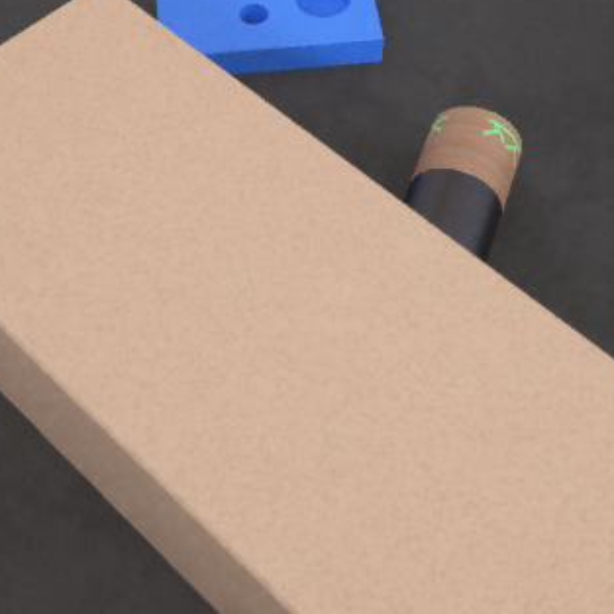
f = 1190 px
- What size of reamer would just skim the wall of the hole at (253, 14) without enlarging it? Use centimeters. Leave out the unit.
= 1
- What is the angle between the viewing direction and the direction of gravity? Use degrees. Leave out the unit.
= 33
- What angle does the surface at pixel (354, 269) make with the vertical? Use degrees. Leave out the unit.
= 90
